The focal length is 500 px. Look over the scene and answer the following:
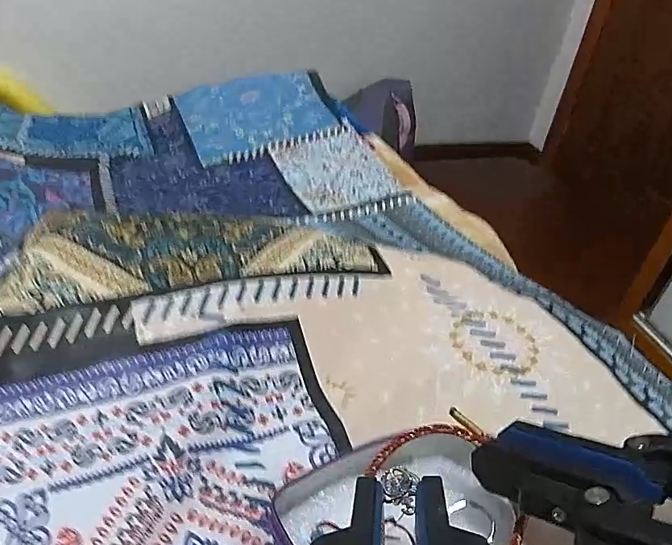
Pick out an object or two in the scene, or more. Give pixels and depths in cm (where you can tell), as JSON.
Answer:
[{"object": "bracelet", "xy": [400, 441]}, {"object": "small silver trinket", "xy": [397, 483]}, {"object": "tray", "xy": [313, 501], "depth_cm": 16.2}]

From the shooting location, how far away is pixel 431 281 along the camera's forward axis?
1.048 ft

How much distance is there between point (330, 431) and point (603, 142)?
191.4cm

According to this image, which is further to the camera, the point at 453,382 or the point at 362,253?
the point at 362,253

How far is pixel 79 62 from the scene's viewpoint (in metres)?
1.08

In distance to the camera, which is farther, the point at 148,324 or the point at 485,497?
the point at 148,324

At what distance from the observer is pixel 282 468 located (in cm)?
20.0

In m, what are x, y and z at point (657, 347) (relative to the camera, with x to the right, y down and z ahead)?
(0.809, 0.161, 1.057)

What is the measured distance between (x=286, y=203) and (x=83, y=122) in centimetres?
39.0

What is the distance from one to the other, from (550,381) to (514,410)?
34 millimetres

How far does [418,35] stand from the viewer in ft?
4.96

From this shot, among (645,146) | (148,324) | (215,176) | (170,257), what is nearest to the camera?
(148,324)

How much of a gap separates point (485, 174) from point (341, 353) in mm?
1822

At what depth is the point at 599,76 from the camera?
1661mm

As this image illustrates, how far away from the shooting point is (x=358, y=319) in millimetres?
277

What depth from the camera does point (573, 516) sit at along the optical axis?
0.10 metres

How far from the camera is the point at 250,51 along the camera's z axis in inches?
51.34

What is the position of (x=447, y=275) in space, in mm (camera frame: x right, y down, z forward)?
(75, 1, 329)
